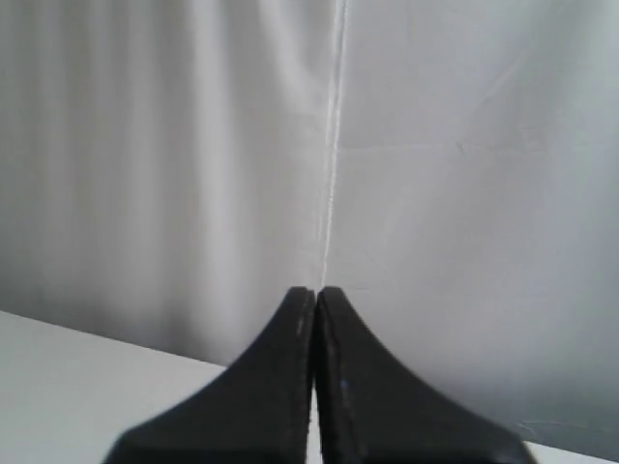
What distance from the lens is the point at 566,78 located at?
0.669 metres

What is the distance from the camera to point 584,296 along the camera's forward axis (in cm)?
69.7

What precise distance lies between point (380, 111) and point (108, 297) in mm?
711

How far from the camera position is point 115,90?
0.950 metres

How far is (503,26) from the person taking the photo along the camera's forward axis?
691mm

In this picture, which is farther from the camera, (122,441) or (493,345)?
(493,345)

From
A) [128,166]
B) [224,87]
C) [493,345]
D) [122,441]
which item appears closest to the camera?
[122,441]

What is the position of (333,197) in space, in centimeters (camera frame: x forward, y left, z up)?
(82.4, -4.2, 2.7)

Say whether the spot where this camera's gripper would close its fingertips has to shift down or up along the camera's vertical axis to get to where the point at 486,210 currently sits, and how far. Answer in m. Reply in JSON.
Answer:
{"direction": "up", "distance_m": 0.038}

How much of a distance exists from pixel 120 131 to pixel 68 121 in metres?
0.144

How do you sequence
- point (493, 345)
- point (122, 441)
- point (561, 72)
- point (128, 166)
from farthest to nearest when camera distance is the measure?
point (128, 166) → point (493, 345) → point (561, 72) → point (122, 441)

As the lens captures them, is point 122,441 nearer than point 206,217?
Yes

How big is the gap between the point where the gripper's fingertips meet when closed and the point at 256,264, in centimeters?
78.2

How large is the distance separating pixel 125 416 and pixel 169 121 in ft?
1.693

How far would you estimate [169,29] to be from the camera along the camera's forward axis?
880mm

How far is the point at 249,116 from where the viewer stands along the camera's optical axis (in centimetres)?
84.8

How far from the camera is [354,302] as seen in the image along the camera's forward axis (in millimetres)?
839

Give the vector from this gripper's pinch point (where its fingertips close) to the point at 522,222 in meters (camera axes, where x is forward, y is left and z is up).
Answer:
(0.595, -0.317, 0.019)

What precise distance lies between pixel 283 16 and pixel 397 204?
1.198ft

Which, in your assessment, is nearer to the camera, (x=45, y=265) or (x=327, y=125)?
(x=327, y=125)

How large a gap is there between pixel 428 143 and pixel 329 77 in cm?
19.7

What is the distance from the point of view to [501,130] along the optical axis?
0.709 meters

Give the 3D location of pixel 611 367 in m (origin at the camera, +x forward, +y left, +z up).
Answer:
(0.696, -0.439, -0.224)

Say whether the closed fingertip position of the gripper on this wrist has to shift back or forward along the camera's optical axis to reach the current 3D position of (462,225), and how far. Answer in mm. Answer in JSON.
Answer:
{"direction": "forward", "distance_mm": 629}

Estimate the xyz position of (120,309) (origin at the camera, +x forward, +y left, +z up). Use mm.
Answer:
(1042, 409, -210)

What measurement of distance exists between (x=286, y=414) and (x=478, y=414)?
827 mm

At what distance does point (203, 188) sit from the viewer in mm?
907
